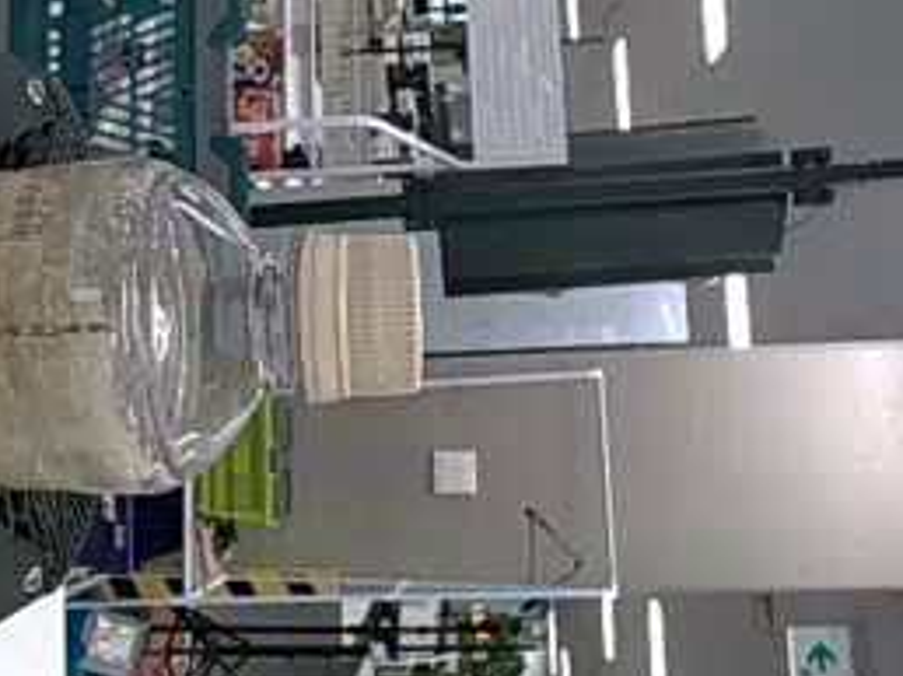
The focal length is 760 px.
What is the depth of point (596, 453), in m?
2.23
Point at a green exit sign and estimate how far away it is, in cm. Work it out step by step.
Location: (824, 656)
Endpoints: (789, 656), (852, 656)
Size in the image = 852 - 789 = 63 px
True size ≈ 24.1 cm
Depth = focal length * true size / size in the image = 760 * 24.1 / 63 = 290.7 cm
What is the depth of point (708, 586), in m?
2.16
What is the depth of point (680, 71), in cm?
507.2
